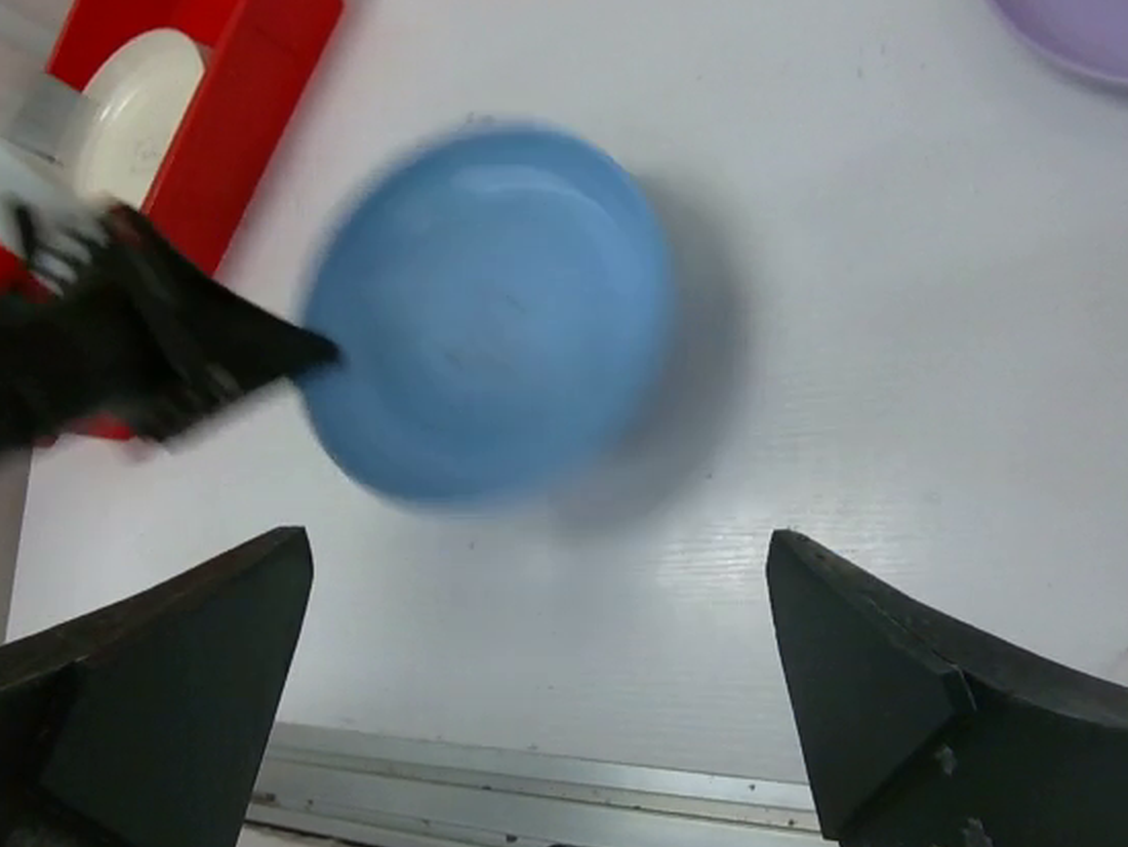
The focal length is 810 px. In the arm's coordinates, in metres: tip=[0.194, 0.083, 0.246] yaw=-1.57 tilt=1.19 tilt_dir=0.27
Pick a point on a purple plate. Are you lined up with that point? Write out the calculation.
Purple plate: pixel (1118, 21)
Where the gripper would land if it went straight down: (864, 597)
Gap right in the image ≈ 0.119 m
Gap up in the image ≈ 0.225 m
Image right, in the arm's axes = (cos(yaw), sin(yaw)) = (cos(-1.57), sin(-1.57)) = (0.001, -1.000)
Image up, in the arm's axes = (-sin(yaw), cos(yaw)) = (1.000, 0.001)
Move = gap right * image right + gap up * image up = 0.119 * (0.001, -1.000) + 0.225 * (1.000, 0.001) = (0.225, -0.119) m
Target = tip + move = (0.194, 0.083) + (0.225, -0.119) = (0.419, -0.036) m
Length of the move = sqrt(0.225^2 + (-0.119)^2) = 0.255 m
Lined up (within 0.02 m)? 0.255 >= 0.02, so no
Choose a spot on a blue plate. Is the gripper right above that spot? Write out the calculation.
Blue plate: pixel (495, 298)
Where the gripper would land if it went straight down: (864, 597)
Gap right in the image ≈ -0.157 m
Gap up in the image ≈ 0.152 m
Image right, in the arm's axes = (cos(yaw), sin(yaw)) = (cos(-1.57), sin(-1.57)) = (0.001, -1.000)
Image up, in the arm's axes = (-sin(yaw), cos(yaw)) = (1.000, 0.001)
Move = gap right * image right + gap up * image up = -0.157 * (0.001, -1.000) + 0.152 * (1.000, 0.001) = (0.152, 0.157) m
Target = tip + move = (0.194, 0.083) + (0.152, 0.157) = (0.346, 0.240) m
Length of the move = sqrt(0.152^2 + 0.157^2) = 0.219 m
Lined up (within 0.02 m)? 0.219 >= 0.02, so no
